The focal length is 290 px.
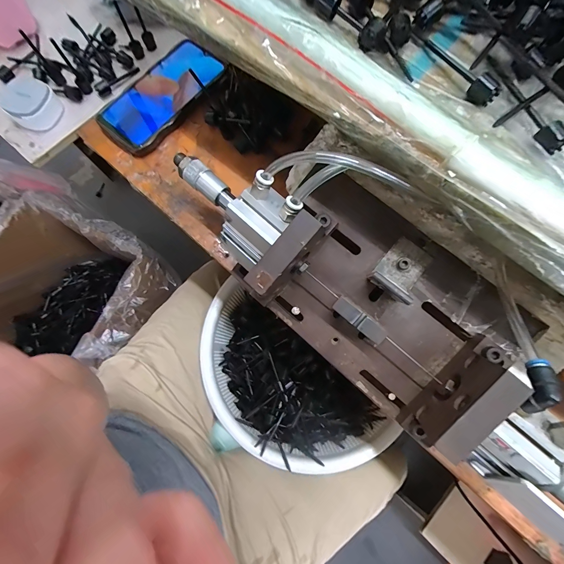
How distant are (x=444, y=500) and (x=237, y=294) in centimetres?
76.0

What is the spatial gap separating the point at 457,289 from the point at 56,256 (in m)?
0.77

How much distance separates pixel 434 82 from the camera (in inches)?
8.08

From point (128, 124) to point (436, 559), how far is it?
4.179 ft

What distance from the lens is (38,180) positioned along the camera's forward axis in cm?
82.0

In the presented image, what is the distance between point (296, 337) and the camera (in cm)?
46.6

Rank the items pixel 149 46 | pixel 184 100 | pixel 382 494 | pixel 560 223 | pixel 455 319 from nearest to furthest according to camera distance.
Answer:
pixel 560 223
pixel 455 319
pixel 184 100
pixel 149 46
pixel 382 494

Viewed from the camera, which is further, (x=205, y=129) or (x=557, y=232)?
(x=205, y=129)

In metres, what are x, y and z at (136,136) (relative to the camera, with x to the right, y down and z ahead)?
(-0.174, -0.173, 0.346)

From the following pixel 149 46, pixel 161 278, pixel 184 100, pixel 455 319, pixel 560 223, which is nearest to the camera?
pixel 560 223

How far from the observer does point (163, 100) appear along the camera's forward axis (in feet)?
1.18

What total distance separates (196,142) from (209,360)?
32.0cm

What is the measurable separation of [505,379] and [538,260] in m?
0.08

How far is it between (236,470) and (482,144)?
1.509ft

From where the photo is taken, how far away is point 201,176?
0.26 meters

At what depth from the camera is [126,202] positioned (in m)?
1.23

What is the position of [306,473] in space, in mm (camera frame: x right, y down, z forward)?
(36, 278, 421)

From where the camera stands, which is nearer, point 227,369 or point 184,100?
point 184,100

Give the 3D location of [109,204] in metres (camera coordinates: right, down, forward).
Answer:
(-0.717, -0.323, 1.201)

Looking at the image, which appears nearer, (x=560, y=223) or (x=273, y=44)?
(x=560, y=223)

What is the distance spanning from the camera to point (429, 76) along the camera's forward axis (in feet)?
0.68

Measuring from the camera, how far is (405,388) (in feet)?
0.87

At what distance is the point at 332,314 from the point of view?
0.914 ft
